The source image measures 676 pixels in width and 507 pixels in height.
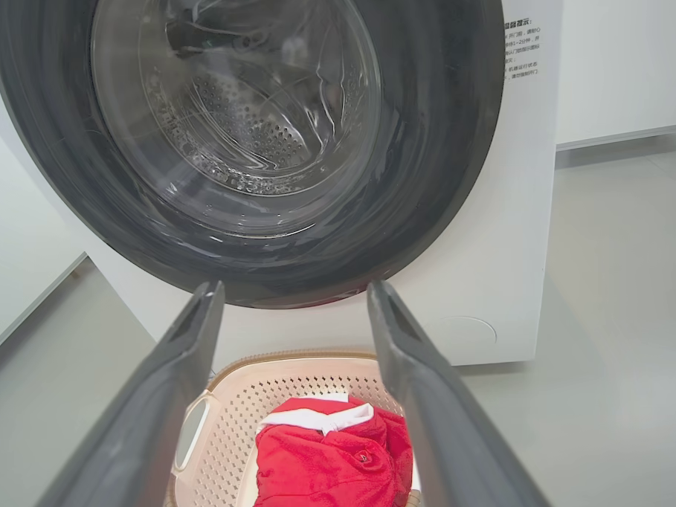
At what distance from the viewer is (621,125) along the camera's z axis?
3.142ft

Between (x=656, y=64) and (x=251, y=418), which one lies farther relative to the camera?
(x=656, y=64)

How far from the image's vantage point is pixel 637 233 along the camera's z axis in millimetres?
785

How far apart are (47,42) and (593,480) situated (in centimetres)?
76.5

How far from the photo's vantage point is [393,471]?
403 millimetres

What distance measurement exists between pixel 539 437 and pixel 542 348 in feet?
0.541

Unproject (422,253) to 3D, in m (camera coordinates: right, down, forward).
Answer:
(0.095, 0.000, 0.429)

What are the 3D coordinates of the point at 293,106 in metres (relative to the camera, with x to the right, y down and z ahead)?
(-0.052, -0.168, 0.431)

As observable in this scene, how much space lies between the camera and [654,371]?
20.54 inches

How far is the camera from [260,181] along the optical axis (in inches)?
18.53

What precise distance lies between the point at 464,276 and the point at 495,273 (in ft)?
0.123

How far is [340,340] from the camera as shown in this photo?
21.54 inches

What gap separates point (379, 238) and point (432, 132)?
0.397 ft

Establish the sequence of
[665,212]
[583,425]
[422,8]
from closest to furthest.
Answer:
[422,8]
[583,425]
[665,212]

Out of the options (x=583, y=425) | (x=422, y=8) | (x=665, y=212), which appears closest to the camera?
(x=422, y=8)

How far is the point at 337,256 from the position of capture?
44.3 cm

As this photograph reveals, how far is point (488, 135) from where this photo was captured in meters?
0.362

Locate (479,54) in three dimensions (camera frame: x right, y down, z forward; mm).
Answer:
(120, -169, 333)

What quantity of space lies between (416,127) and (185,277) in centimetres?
33.6

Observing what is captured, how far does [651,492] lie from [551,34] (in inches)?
19.15

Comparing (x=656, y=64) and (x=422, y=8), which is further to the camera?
(x=656, y=64)

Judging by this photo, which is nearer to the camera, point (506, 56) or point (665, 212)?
point (506, 56)

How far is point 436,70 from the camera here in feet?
1.145
